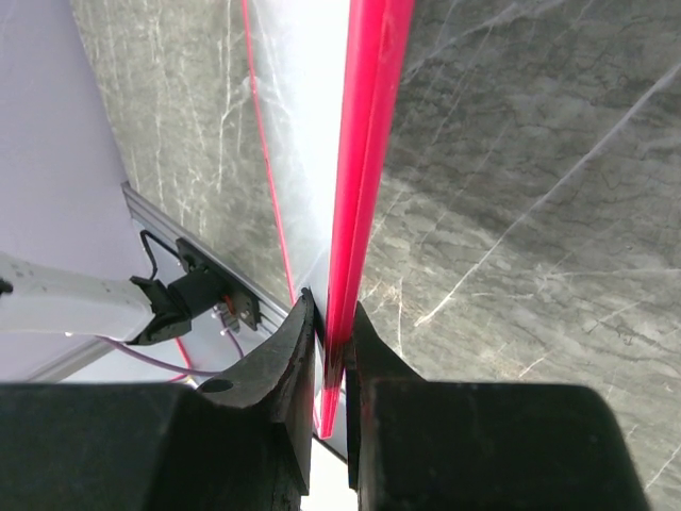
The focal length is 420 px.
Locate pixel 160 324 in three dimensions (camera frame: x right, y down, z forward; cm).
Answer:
(-24.5, 9.2, 53.9)

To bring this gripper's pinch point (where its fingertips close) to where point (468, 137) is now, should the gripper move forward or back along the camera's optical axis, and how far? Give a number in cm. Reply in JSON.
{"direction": "forward", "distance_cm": 10.2}

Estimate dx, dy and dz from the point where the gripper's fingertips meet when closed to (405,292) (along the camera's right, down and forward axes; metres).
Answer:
(0.053, 0.014, 0.205)

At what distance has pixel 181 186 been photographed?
583 mm

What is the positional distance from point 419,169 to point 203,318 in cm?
60.5

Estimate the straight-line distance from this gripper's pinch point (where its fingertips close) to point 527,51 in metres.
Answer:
0.163

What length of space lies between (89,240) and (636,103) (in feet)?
2.751

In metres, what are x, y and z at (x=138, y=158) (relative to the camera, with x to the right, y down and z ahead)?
(-0.327, -0.148, 0.646)

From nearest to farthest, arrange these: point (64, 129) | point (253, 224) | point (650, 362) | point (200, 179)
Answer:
point (650, 362) → point (253, 224) → point (200, 179) → point (64, 129)

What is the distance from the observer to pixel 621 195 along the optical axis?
207mm

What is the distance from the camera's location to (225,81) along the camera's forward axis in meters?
0.397

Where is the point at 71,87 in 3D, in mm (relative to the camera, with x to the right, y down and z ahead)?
(-424, -253, 631)

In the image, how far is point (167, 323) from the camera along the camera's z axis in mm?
547

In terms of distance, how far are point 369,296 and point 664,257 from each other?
23.5cm

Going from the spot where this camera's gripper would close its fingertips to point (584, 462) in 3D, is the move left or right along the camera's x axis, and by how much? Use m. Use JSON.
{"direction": "right", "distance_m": 0.022}

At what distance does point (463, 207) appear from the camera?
276 millimetres

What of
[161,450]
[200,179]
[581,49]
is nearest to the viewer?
[161,450]

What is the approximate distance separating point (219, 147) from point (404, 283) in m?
0.259

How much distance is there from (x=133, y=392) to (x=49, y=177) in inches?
31.39

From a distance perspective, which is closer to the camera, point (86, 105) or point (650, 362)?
point (650, 362)

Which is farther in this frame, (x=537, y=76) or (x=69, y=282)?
(x=69, y=282)

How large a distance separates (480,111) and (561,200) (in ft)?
0.222

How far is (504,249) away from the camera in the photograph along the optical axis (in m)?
0.269

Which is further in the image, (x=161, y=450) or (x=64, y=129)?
(x=64, y=129)

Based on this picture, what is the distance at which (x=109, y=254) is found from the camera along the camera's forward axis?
80.3 cm

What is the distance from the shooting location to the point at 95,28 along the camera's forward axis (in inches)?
21.30

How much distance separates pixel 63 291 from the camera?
15.77 inches
